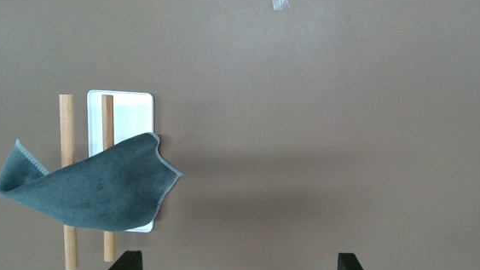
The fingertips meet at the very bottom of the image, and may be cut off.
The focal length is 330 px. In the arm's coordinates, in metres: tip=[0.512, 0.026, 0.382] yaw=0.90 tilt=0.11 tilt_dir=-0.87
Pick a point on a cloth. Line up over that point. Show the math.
Cloth: pixel (112, 190)
Going straight down, the gripper lands at: (261, 127)
Error right in the image: about -0.200 m
Error up in the image: about -0.064 m
Image right, in the arm's axes = (cos(yaw), sin(yaw)) = (cos(0.90), sin(0.90)) = (0.622, 0.783)
Image up, in the arm's axes = (-sin(yaw), cos(yaw)) = (-0.783, 0.622)
Move = error right * image right + error up * image up = -0.200 * (0.622, 0.783) + (-0.064) * (-0.783, 0.622) = (-0.074, -0.196) m
Target = tip + move = (0.512, 0.026) + (-0.074, -0.196) = (0.438, -0.170) m
Length of the move = sqrt((-0.074)^2 + (-0.196)^2) = 0.210 m
Already lined up (within 0.02 m)? 0.210 >= 0.02, so no
